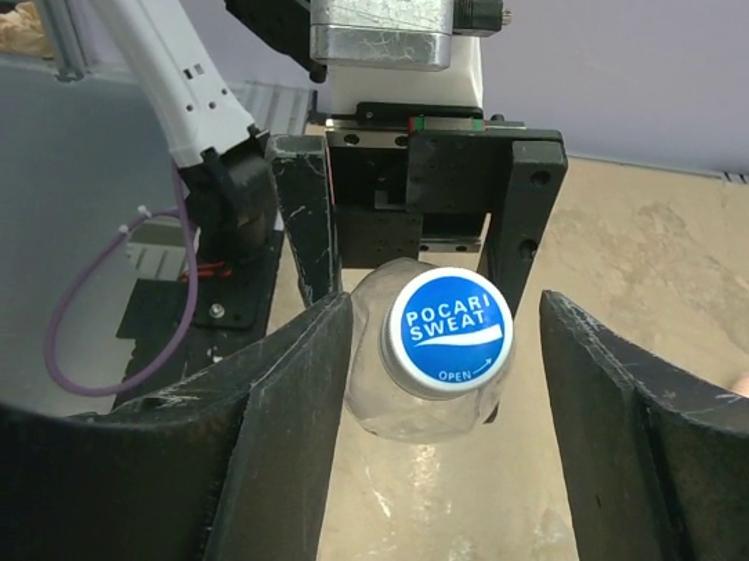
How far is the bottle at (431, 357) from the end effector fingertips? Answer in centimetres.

around 2.9 cm

